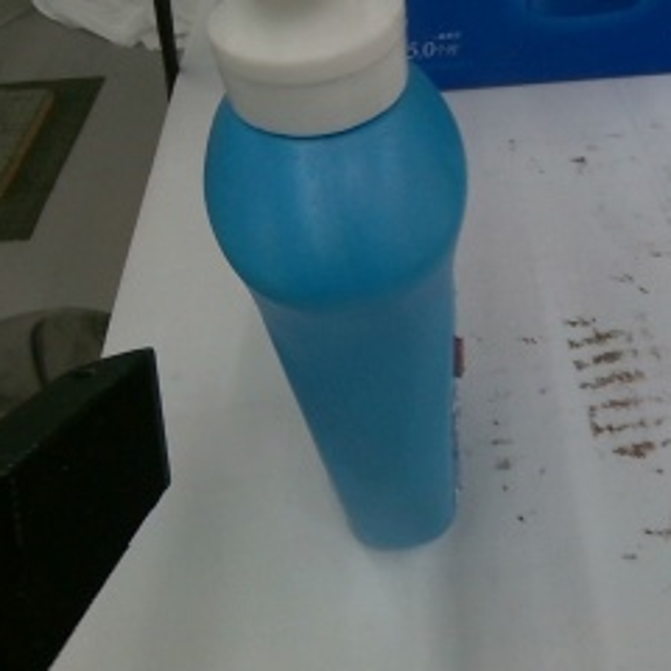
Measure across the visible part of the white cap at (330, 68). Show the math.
Real span: about 3.0 cm
Endpoints: (219, 68), (406, 68)
Span in pixels = 406 - 219 = 187 px
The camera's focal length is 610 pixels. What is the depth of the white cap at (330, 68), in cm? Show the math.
Depth = focal length * real span / span in pixels = 610 * 3.0 / 187 = 9.8 cm
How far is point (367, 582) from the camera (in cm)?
22.5
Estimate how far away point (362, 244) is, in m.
0.105
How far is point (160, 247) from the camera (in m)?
0.334
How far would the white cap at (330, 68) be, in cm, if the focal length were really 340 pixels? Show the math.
Depth = focal length * real span / span in pixels = 340 * 3.0 / 187 = 5.5 cm
